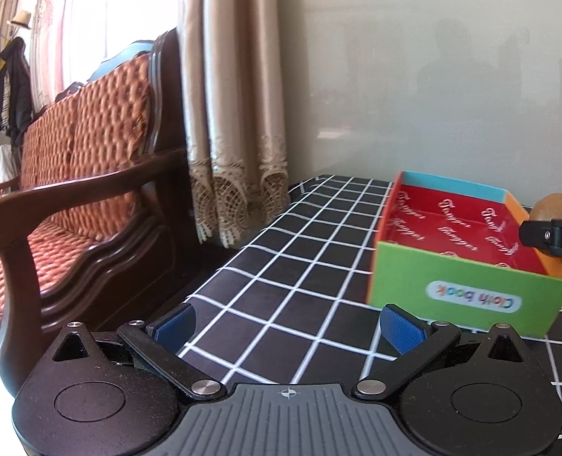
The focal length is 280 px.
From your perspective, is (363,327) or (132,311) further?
(132,311)

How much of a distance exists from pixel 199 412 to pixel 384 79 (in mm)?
607

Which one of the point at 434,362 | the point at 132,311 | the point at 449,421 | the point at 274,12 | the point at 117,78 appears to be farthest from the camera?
the point at 117,78

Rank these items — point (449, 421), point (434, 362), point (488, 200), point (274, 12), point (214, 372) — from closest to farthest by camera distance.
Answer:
1. point (449, 421)
2. point (434, 362)
3. point (214, 372)
4. point (488, 200)
5. point (274, 12)

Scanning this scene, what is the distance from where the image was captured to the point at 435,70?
43.6cm

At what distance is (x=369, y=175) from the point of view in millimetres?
590

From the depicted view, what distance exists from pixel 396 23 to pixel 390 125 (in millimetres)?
231

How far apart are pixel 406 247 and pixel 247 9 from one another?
0.57m

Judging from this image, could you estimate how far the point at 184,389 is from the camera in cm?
5.8

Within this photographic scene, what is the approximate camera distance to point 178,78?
0.57 meters

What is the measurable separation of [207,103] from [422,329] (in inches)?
20.76

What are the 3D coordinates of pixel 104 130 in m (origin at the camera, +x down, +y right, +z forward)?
(-0.281, -0.504, 0.656)

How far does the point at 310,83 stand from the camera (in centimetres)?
56.6

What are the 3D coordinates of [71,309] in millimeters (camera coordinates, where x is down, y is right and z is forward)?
(158, -421, 433)

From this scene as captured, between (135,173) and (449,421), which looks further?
(135,173)

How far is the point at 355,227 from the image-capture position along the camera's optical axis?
1.136 ft

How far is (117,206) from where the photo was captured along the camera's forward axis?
650 millimetres

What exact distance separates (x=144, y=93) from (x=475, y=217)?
723mm

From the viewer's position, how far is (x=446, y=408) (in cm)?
4.5

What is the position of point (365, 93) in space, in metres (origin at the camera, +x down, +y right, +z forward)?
(-0.284, 0.174, 0.523)

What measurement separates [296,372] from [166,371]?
0.384 feet

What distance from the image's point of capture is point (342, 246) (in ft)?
1.00

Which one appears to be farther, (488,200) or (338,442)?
(488,200)
